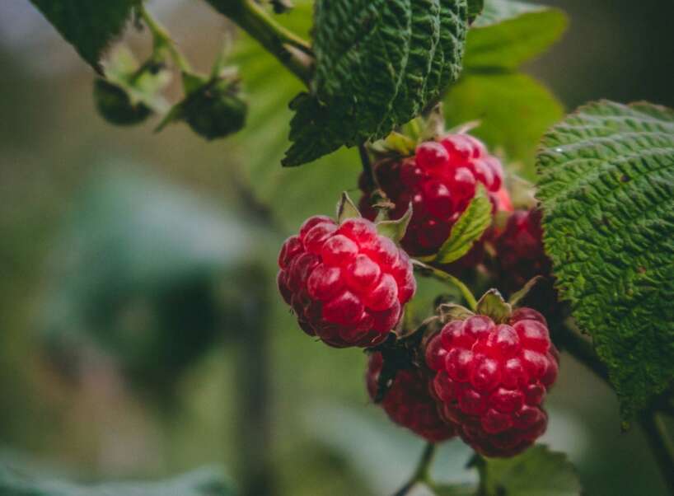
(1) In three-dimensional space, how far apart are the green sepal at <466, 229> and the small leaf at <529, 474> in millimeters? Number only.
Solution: 45
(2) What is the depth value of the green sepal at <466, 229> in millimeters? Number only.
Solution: 130
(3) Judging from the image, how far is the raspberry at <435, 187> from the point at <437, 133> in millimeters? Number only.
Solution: 9
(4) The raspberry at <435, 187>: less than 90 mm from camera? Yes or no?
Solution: No
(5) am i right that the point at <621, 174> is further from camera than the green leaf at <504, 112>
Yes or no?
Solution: No
